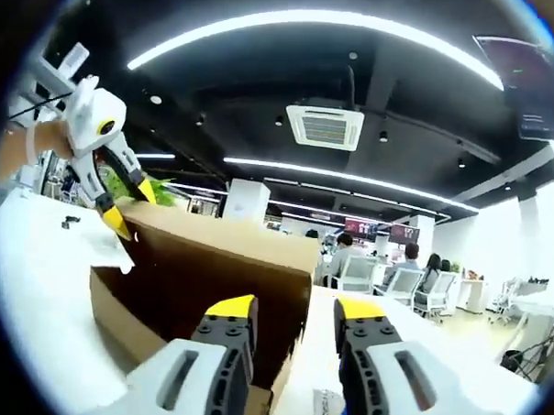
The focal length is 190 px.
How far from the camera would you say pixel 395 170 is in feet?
10.846

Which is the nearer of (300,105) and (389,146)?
(300,105)

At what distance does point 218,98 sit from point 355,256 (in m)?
2.926

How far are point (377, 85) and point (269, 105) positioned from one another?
1526mm

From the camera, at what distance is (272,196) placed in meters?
5.744

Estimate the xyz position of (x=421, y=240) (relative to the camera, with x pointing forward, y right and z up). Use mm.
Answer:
(4454, 4209, -948)

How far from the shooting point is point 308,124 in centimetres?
246.0

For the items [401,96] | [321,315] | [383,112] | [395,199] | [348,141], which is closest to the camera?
[321,315]

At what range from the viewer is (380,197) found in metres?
4.637

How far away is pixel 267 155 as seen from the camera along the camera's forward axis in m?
3.981

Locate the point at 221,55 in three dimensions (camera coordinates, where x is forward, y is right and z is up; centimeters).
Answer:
(173.7, -70.3, 184.8)

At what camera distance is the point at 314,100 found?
2.267m

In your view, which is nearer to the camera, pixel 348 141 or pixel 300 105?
pixel 300 105

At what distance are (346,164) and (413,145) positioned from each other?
1439 millimetres

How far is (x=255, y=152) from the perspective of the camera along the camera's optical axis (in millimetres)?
3933

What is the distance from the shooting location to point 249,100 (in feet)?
8.151

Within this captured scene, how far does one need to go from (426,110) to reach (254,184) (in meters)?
4.642
